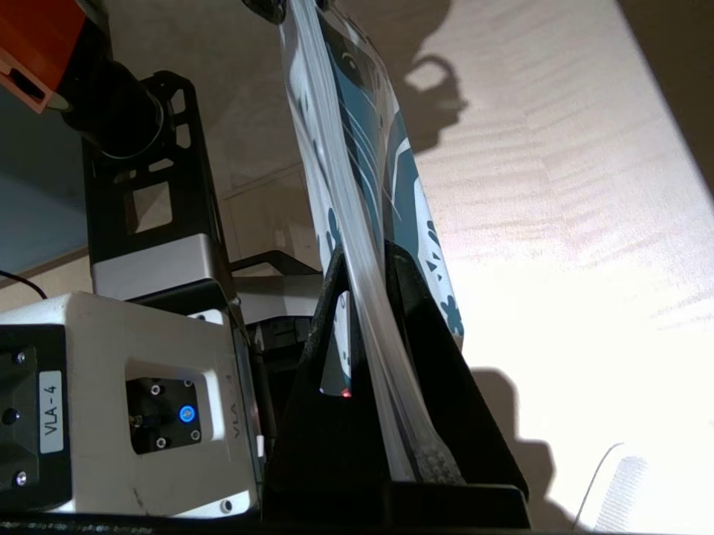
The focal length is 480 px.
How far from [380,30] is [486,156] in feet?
0.43

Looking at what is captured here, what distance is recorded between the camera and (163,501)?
0.990 feet

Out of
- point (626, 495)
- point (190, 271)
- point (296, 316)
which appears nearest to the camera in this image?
point (626, 495)

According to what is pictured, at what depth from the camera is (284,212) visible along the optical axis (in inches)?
46.54

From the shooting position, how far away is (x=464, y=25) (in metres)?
0.35

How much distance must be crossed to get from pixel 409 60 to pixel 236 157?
988mm

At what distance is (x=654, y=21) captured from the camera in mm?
317

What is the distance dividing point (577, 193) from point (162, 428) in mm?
434

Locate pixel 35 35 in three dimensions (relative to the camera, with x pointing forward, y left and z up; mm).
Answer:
(363, 255, 184)

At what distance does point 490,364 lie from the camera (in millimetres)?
287

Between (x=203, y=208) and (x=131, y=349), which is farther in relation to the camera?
(x=203, y=208)

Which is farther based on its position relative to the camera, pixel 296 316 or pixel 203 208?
pixel 296 316

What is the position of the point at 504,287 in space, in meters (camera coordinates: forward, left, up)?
(0.296, -0.088, -0.012)

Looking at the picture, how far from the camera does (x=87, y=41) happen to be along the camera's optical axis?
418 mm

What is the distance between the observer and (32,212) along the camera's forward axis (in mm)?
1052

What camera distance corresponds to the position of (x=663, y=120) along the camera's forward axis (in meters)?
0.30

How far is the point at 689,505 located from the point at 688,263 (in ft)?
0.42

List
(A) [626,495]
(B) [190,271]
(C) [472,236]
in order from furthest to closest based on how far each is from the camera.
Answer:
(B) [190,271] > (C) [472,236] > (A) [626,495]

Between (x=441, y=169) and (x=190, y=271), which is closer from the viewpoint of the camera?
(x=441, y=169)

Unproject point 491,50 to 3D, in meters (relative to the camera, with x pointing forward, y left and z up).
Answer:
(0.336, -0.092, 0.150)

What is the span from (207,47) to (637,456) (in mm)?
1467

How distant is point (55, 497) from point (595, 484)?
10.80 inches

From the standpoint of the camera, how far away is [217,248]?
1.686ft
